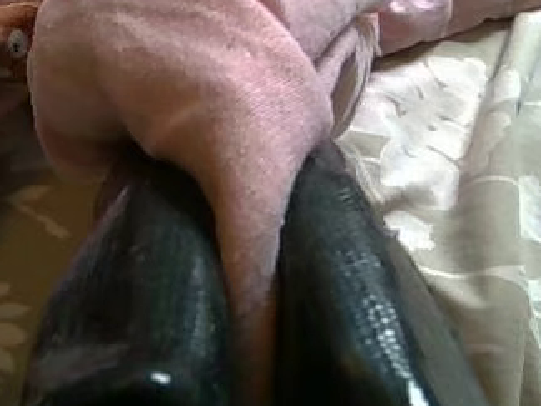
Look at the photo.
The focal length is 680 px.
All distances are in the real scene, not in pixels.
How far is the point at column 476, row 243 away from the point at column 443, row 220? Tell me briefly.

It's about 0.020 m.

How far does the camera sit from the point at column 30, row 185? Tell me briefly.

Somewhere near 0.332 m.

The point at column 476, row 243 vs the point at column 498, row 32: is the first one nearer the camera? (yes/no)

Yes

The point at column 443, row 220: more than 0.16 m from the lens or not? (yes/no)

Yes

